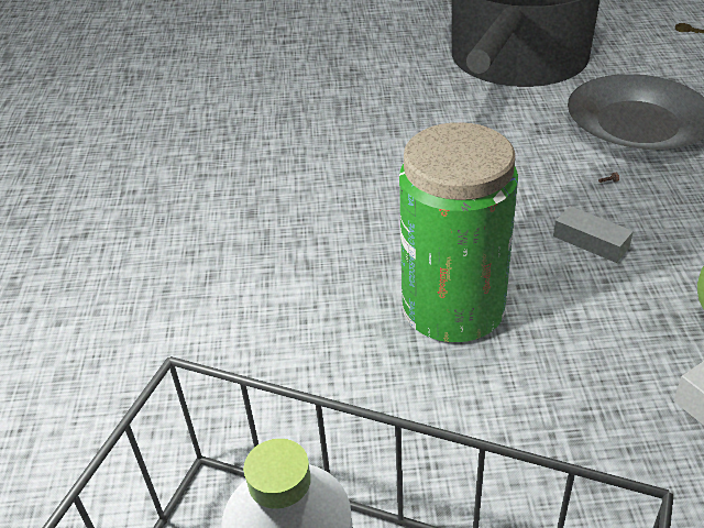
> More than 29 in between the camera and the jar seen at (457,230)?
No.
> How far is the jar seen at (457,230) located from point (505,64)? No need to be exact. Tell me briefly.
I'd say 16 in.
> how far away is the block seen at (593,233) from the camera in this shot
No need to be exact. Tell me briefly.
Estimated at 27 in.
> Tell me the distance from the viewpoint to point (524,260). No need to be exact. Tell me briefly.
Roughly 27 in.
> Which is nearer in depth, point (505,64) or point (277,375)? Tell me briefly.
Closer: point (277,375)
